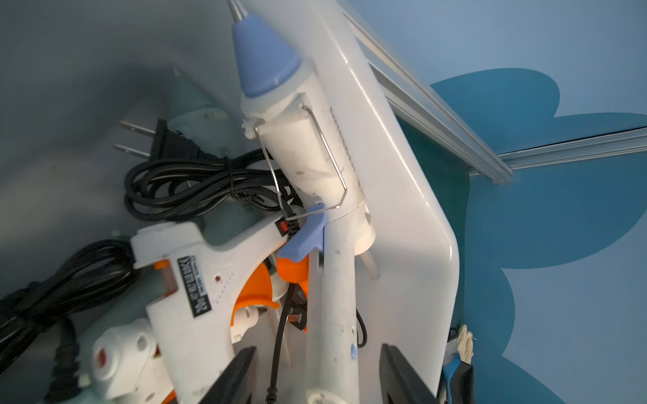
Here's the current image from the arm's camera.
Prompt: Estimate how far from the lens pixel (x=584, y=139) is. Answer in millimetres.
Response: Roughly 455 mm.

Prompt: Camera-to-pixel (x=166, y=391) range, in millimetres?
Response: Roughly 118 mm.

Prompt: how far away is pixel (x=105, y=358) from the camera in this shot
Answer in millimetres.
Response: Roughly 99 mm.

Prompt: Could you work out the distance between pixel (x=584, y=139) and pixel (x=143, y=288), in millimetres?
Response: Roughly 700 mm.

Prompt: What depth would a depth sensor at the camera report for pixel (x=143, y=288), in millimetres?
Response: Roughly 125 mm.

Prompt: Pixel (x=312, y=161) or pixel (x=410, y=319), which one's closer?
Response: Pixel (x=312, y=161).

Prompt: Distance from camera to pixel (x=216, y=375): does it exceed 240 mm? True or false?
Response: False.

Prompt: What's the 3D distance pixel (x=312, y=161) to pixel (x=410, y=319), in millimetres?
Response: Roughly 171 mm.

